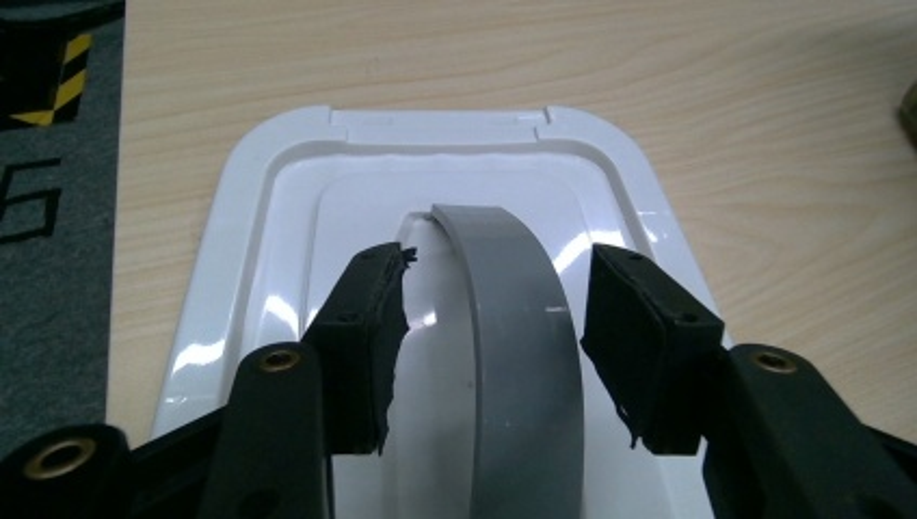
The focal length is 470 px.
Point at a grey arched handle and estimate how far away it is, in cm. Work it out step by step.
Pixel: (526, 474)
Edges: (476, 365), (575, 352)
Apparent size = √((575 - 476)² + (365 - 352)²) = 100 px
Physical size ≈ 2.1 cm
Depth = focal length × physical size / apparent size = 470 × 2.1 / 100 = 9.9 cm
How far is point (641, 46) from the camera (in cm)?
26.0
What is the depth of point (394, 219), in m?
0.18
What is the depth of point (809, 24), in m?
0.29
